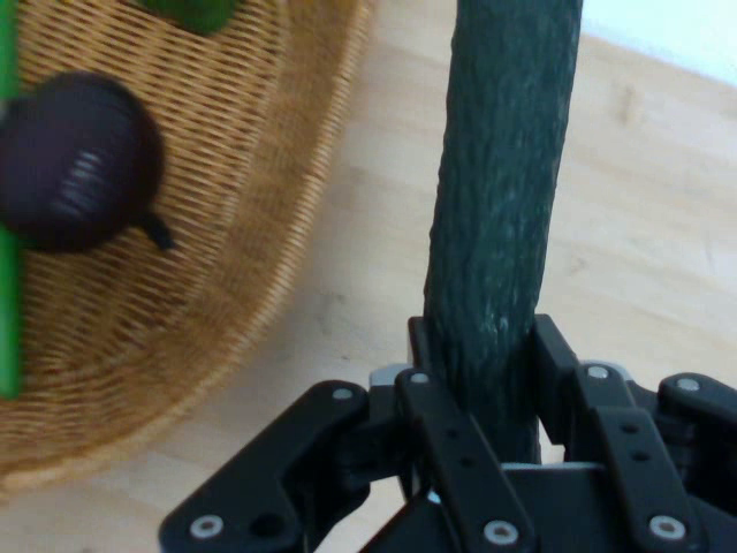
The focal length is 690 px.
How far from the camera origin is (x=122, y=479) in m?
0.353

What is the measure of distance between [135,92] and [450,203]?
24.5 centimetres

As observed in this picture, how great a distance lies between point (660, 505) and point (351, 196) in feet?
0.952

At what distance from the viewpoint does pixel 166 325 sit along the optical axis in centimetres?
35.1

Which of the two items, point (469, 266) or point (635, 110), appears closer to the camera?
point (469, 266)

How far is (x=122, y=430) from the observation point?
0.298m

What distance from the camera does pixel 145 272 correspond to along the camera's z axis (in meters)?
0.355

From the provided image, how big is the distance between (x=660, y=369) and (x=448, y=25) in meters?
0.223

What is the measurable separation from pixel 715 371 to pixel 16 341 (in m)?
0.362

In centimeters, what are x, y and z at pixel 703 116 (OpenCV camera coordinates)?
(19.4, -9.3, 41.0)

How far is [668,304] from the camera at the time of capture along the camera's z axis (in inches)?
15.34

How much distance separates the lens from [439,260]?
18.0cm

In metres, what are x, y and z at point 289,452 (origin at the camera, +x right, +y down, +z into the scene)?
(-0.014, 0.032, 0.125)

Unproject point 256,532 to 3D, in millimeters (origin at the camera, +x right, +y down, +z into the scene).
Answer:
(-17, 39, 105)

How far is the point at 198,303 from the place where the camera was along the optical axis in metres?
0.351

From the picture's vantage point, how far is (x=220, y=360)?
0.947 ft

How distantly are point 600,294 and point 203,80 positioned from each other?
0.243 m

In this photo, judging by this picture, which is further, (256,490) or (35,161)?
(35,161)

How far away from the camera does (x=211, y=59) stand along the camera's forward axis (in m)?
0.368

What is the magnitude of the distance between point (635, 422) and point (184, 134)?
297mm

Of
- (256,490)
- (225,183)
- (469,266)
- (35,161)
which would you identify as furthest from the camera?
(225,183)

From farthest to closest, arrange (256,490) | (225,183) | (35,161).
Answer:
(225,183) > (35,161) > (256,490)

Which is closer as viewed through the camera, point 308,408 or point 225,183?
point 308,408
